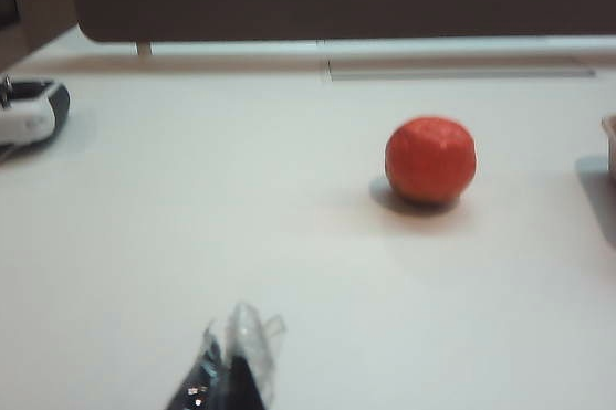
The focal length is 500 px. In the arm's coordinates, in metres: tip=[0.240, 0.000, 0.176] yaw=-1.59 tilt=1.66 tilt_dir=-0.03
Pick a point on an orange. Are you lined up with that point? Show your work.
Orange: at (431, 158)
Where the gripper would land if lowered straight down: below the picture
Offset right in the picture ≈ 0.128 m
Offset up in the picture ≈ 0.294 m
Picture right, in the arm's axes = (cos(yaw), sin(yaw)) = (cos(-1.59), sin(-1.59)) = (-0.019, -1.000)
Picture up, in the arm's axes = (-sin(yaw), cos(yaw)) = (1.000, -0.019)
Move = offset right × picture right + offset up × picture up = 0.128 × (-0.019, -1.000) + 0.294 × (1.000, -0.019) = (0.292, -0.134) m
Goal = tip + move = (0.240, 0.000) + (0.292, -0.134) = (0.532, -0.134) m
Length of the move = √(0.292² + (-0.134)²) = 0.321 m
Lined up (within 0.02 m)? 0.321 ≥ 0.02, so no
